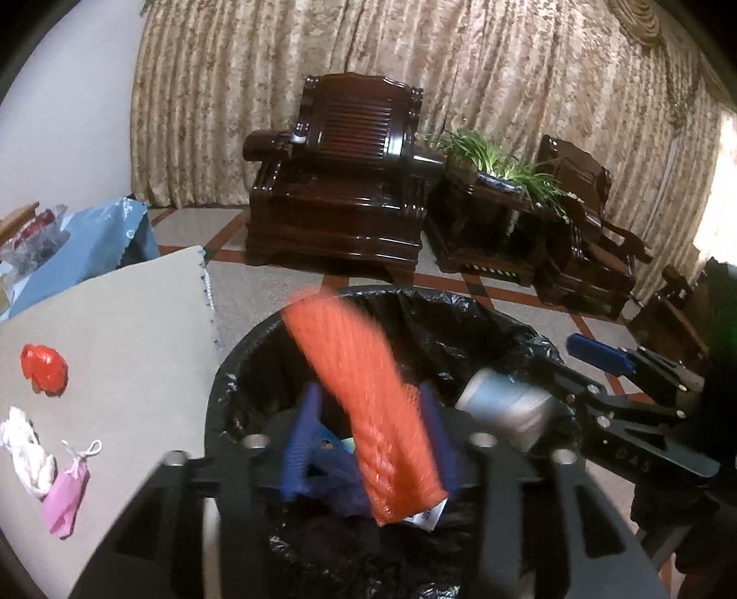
Please tell me the depth of the point at column 459, row 196 as seen from the camera.
(a) 1.3m
(b) 2.5m
(c) 0.4m
(d) 0.7m
a
how far away is the point at column 143, row 261 from the camera in this shot
(a) 0.8m
(b) 0.5m
a
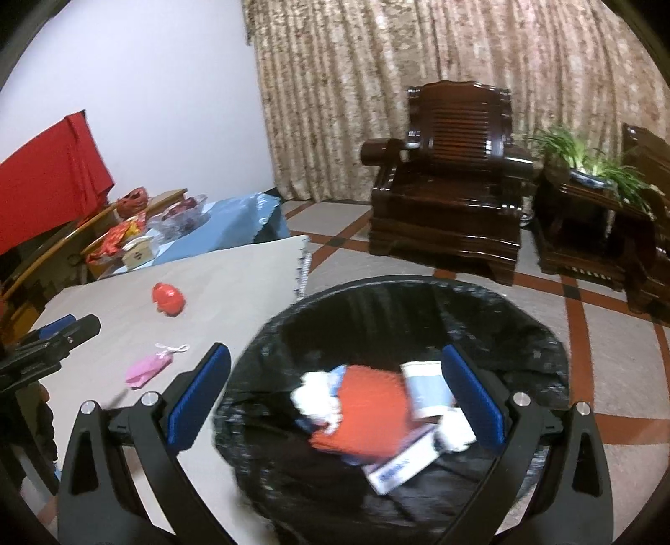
Please tell me the depth of the point at column 422, row 284 as seen from the camera.
(a) 0.3m
(b) 0.2m
a
how far away is the point at column 371, row 160 from the camera in this shot
(a) 0.2m
(b) 0.4m
(c) 1.2m
(d) 0.6m
c
